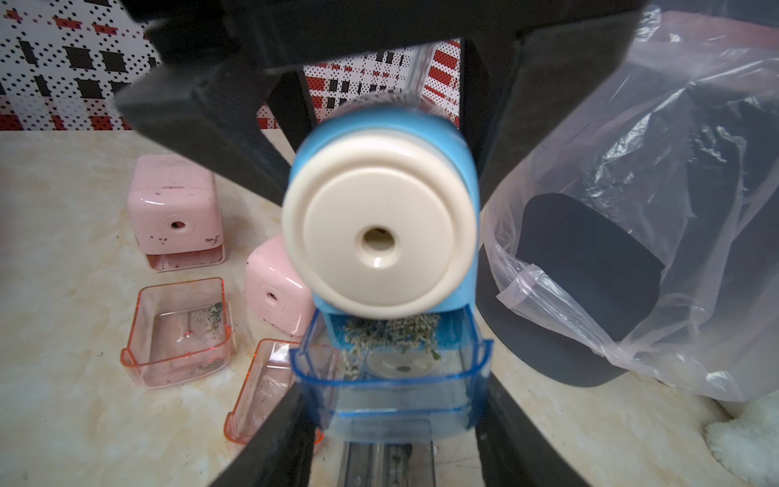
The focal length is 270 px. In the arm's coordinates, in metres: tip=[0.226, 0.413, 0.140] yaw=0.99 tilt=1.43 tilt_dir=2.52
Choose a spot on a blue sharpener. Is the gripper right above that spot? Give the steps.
Blue sharpener: at (381, 224)
Spot straight below the gripper: (394, 395)
Offset right in the picture ≈ -0.021 m
Offset up in the picture ≈ 0.004 m
Picture right, in the arm's axes = (cos(yaw), sin(yaw)) = (cos(0.99), sin(0.99)) = (0.549, 0.836)
Picture up, in the arm's axes = (-sin(yaw), cos(yaw)) = (-0.836, 0.549)
Move = offset right · picture right + offset up · picture up = -0.021 · (0.549, 0.836) + 0.004 · (-0.836, 0.549) = (-0.015, -0.015) m
Target = tip + move = (0.226, 0.413) + (-0.015, -0.015) = (0.211, 0.398) m
Distance to move = √((-0.015)² + (-0.015)²) = 0.021 m
Lined up (within 0.02 m)? 0.021 ≥ 0.02, so no
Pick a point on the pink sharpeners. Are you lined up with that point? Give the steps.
Pink sharpeners: at (175, 211)
Spot straight below the gripper: (394, 395)
Offset right in the picture ≈ -0.155 m
Offset up in the picture ≈ 0.125 m
Picture right, in the arm's axes = (cos(yaw), sin(yaw)) = (cos(0.99), sin(0.99)) = (0.549, 0.836)
Picture up, in the arm's axes = (-sin(yaw), cos(yaw)) = (-0.836, 0.549)
Move = offset right · picture right + offset up · picture up = -0.155 · (0.549, 0.836) + 0.125 · (-0.836, 0.549) = (-0.190, -0.061) m
Target = tip + move = (0.226, 0.413) + (-0.190, -0.061) = (0.036, 0.352) m
Distance to move = √((-0.190)² + (-0.061)²) = 0.200 m
Lined up (within 0.02 m)? 0.200 ≥ 0.02, so no
